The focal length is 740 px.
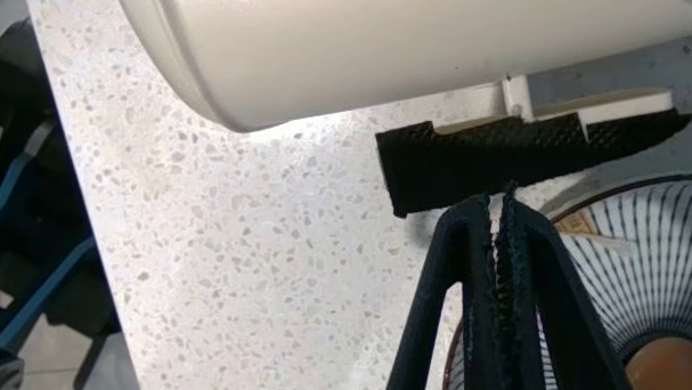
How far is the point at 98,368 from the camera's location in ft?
3.590

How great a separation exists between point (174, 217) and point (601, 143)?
0.217 metres

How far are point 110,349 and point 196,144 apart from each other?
0.855 m

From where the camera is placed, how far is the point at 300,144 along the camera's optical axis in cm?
29.9

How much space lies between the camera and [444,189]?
140mm

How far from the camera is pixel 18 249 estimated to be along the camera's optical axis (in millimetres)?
998

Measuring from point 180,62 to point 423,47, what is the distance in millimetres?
41

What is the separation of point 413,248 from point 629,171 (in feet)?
0.299

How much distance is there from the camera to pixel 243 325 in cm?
32.5

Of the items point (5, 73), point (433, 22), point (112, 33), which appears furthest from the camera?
point (5, 73)

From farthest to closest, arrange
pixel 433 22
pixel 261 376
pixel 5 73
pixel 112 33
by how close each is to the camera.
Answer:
pixel 5 73, pixel 261 376, pixel 112 33, pixel 433 22

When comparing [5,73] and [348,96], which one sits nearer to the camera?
[348,96]

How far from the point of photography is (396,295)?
12.21 inches

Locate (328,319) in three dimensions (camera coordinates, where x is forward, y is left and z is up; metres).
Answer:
(0.318, 0.007, -0.054)

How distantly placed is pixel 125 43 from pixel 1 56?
2.550 ft

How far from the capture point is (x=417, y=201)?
0.142 m

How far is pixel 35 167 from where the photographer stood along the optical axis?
1043 millimetres

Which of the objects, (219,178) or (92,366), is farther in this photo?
(92,366)

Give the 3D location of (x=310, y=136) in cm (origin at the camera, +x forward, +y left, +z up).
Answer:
(29.8, 1.3, 2.3)

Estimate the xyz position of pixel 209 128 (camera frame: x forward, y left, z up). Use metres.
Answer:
(0.303, 0.053, 0.026)

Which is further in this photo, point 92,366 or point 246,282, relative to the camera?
point 92,366

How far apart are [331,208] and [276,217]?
0.076ft

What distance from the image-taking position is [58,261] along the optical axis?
3.200 ft
